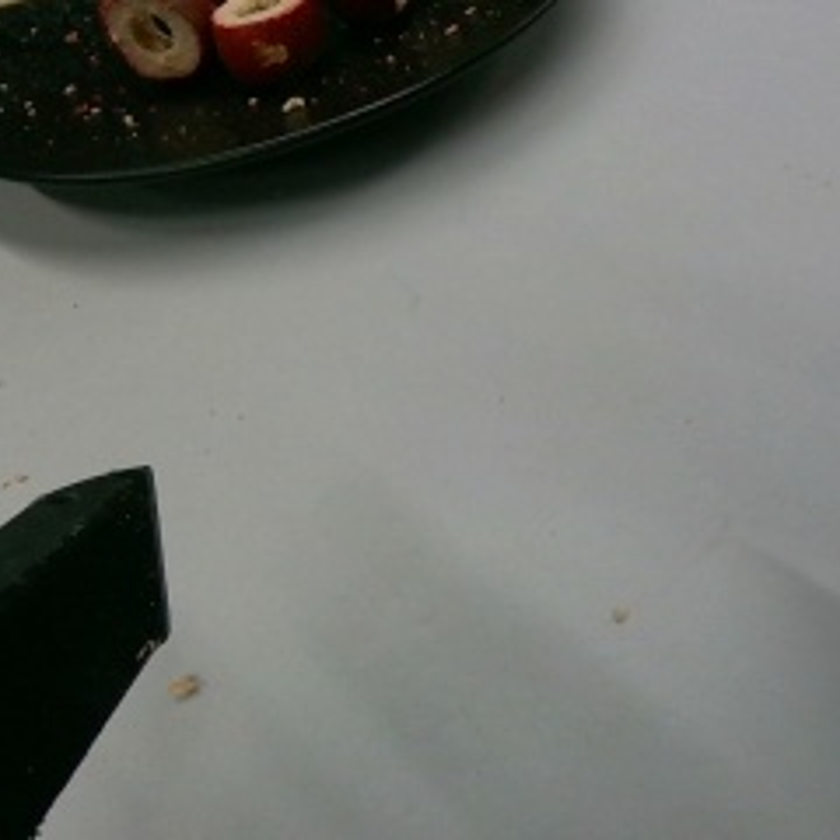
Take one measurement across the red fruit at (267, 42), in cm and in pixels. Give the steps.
Real size ≈ 2.7 cm
Endpoints: (215, 42), (320, 42)
Apparent size = 320 - 215 = 105 px
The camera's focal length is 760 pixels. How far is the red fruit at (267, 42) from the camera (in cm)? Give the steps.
Depth = focal length × real size / apparent size = 760 × 2.7 / 105 = 19.5 cm
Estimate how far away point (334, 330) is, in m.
0.161
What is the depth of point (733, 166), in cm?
17.0
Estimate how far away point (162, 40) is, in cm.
20.5
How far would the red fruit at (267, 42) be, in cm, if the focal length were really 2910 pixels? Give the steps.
Depth = focal length × real size / apparent size = 2910 × 2.7 / 105 = 74.8 cm
